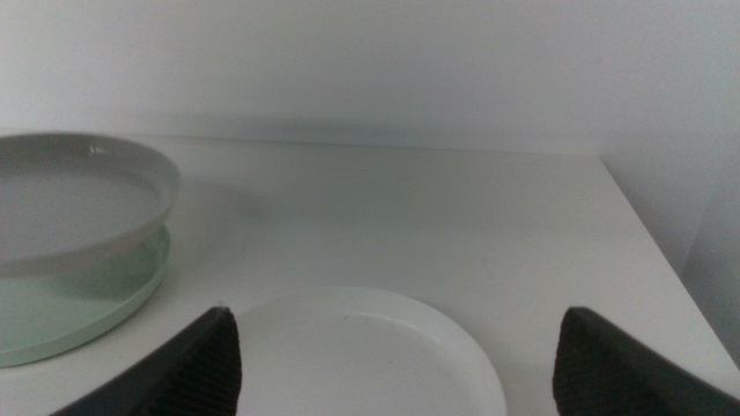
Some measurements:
Would the hand remain short of the white bowl at (359,347) following a 26cm forward move along its axis? Write 1 for yes and 0 for no. -> 0
Determine whether the gripper is lined up with the white bowl at (359,347) to a tolerance of 5cm. Write 1 for yes and 0 for no. -> 0
How much more must the gripper move forward for its fingers to be level with the green bowl at (69,301), in cm? -> 22.5
For the green bowl at (69,301), what's the left/right correction for the gripper, in cm? -> 21.9 to the left
What is the remaining forward travel for the fingers to reach the grey bowl at (69,208), in cm? -> 26.7
Is the grey bowl at (69,208) to your left, gripper-wise? Write 1 for yes and 0 for no. -> 1
